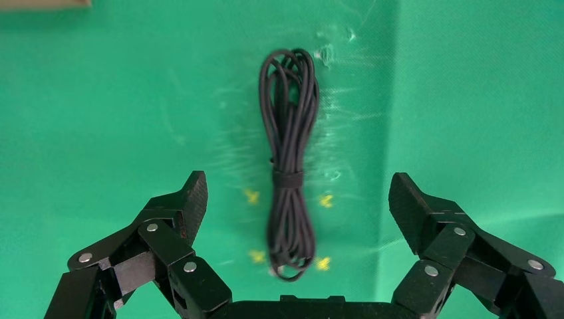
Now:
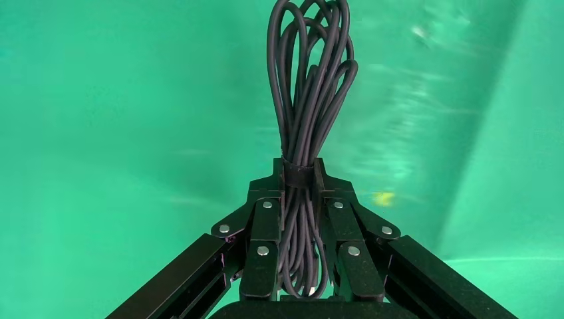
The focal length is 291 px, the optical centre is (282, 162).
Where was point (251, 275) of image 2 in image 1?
on the gripper
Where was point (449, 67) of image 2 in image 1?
[350, 80]
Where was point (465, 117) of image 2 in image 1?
[376, 119]
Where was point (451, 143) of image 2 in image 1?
[370, 144]
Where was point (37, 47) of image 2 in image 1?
out of view
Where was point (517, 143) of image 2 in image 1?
[425, 132]
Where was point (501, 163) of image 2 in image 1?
[416, 152]
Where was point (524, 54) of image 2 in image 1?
[411, 56]
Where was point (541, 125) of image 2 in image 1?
[441, 113]
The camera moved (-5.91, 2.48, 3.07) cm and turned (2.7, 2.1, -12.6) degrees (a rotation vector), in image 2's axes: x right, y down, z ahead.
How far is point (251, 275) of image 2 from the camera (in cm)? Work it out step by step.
In image 1: it moves with the camera, so can't triangulate
Depth ≈ 8.6 cm
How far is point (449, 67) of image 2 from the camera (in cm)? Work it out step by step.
In image 1: (350, 80)
Lens distortion: small
With the camera's turn undone = (350, 80) rotated by (-2.7, -2.1, 12.6) degrees = (353, 110)
Disparity in x = 353 - 449 = -96 px
Pixels from centre = 353 - 282 = 71 px
Depth = (focal length × move right - pixels from centre × move ahead) / disparity = (291 × (-5.91) - 71 × 3.07) / (-96) = (-1719.81 - 217.97) / (-96) = -1937.78 / (-96) = 20.2 cm
